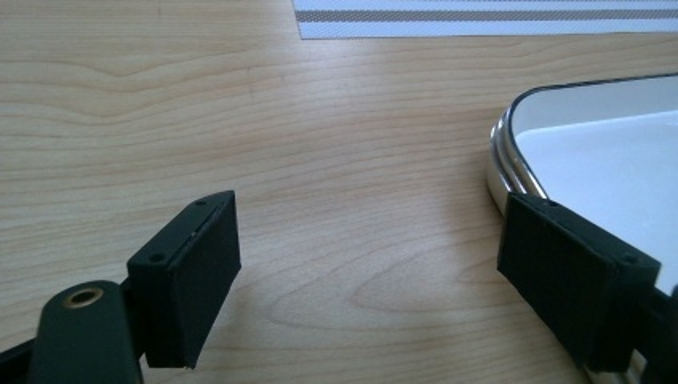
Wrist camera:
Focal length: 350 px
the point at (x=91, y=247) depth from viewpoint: 12 centimetres
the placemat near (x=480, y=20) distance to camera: 22 centimetres
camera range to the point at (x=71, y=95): 15 centimetres
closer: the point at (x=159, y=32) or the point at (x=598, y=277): the point at (x=598, y=277)
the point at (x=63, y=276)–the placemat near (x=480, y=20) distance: 25 centimetres
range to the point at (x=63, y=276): 11 centimetres
